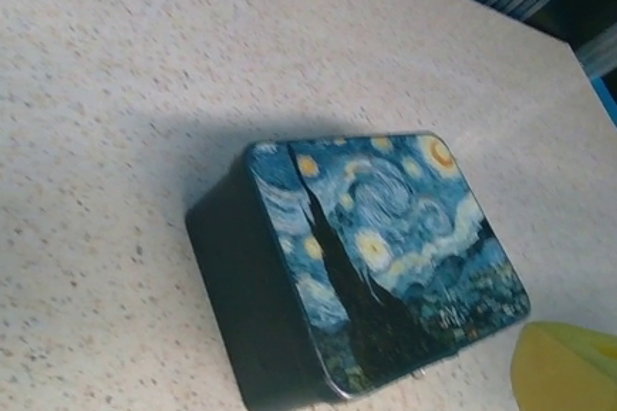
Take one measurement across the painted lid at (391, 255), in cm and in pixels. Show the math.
Real span ≈ 12.6 cm
Endpoints: (339, 138), (437, 358)
Span in pixels = √((437 − 339)² + (358 − 138)²) = 241 px
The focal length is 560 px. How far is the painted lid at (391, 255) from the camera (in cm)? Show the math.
Depth = focal length × real span ÷ span in pixels = 560 × 12.6 ÷ 241 = 29.3 cm
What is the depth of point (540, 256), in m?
0.50
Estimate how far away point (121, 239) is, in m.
0.30
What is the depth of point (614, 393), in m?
0.07
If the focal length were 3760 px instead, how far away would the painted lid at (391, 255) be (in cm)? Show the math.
Depth = focal length × real span ÷ span in pixels = 3760 × 12.6 ÷ 241 = 196.6 cm
